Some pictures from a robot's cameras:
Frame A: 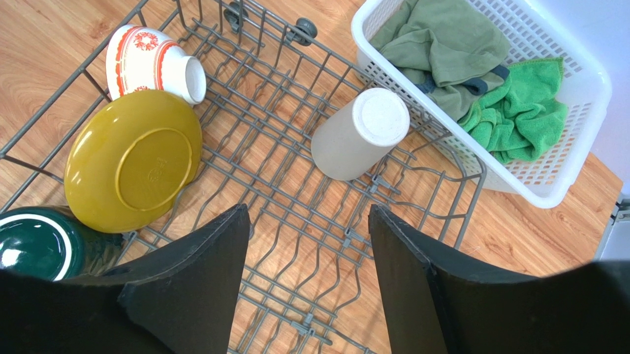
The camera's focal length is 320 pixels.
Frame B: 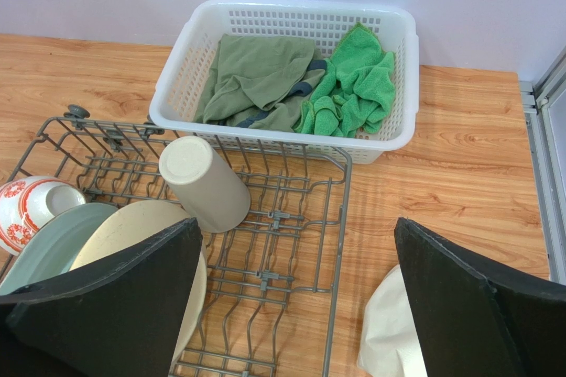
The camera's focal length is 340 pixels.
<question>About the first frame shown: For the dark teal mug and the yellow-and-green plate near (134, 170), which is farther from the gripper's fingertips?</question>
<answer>The dark teal mug.</answer>
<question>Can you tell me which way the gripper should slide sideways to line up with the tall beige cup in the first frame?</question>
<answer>Right.</answer>
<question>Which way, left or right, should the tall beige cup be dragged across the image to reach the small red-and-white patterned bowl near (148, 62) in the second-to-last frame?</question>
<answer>Left.</answer>
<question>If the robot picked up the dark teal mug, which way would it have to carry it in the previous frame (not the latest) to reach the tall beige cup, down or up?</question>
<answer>Up.</answer>
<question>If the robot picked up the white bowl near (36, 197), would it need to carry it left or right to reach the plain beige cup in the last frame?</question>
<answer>Right.</answer>
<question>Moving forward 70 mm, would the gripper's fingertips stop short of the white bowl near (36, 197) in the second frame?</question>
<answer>Yes.</answer>
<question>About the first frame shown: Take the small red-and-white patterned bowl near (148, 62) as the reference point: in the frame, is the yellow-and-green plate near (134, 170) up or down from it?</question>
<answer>Down.</answer>
